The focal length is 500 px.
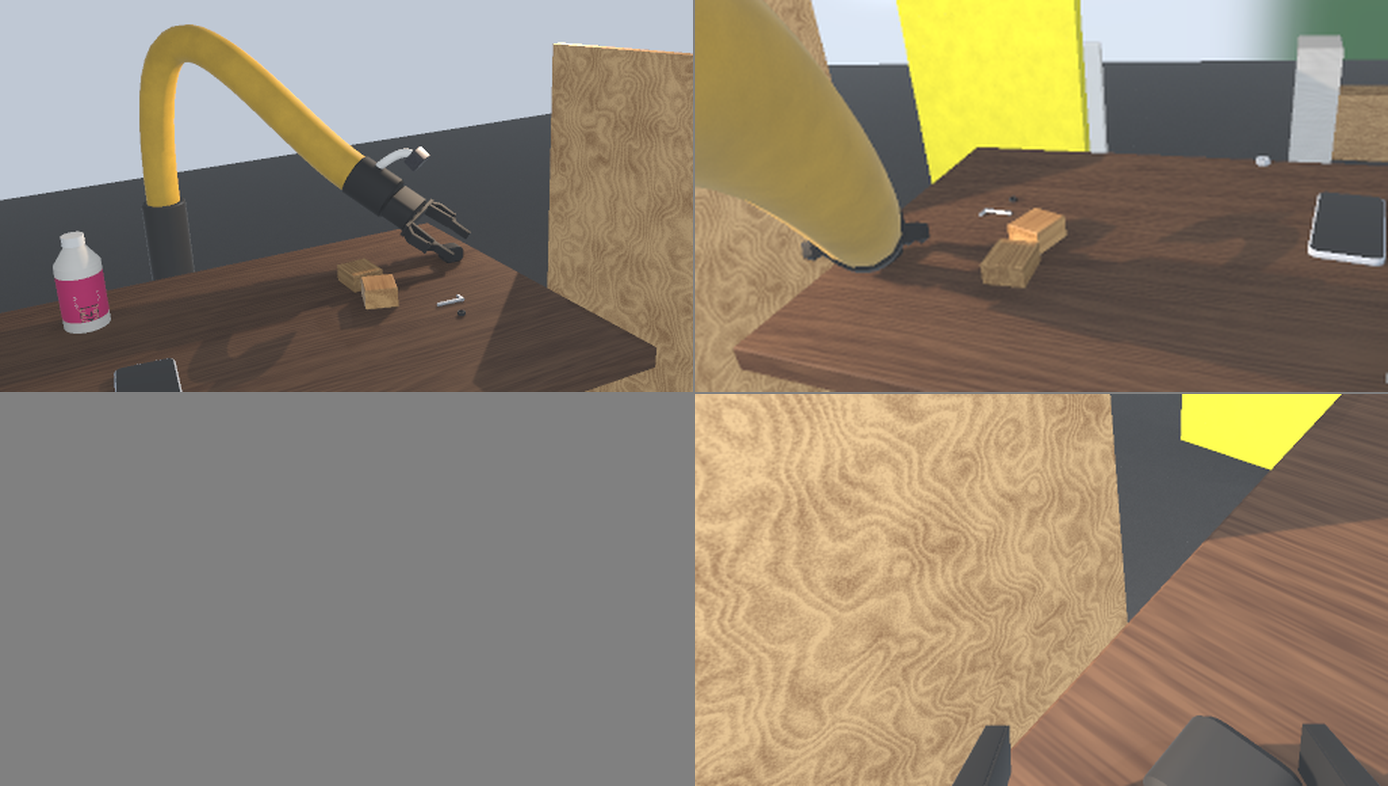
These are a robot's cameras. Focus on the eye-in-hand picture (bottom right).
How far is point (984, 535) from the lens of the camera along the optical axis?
0.532 m

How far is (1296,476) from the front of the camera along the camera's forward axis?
8.92 inches

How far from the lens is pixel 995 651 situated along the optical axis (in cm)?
63.6

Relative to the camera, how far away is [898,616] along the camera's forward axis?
0.503 meters

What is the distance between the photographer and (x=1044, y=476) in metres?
0.554

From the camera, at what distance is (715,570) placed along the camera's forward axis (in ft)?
1.220

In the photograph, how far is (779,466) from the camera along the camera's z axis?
0.366 m

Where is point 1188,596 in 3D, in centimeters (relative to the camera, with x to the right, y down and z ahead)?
(5.8, 0.2, 18.9)

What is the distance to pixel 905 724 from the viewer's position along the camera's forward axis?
0.582 metres

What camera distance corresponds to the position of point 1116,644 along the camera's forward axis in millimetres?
180
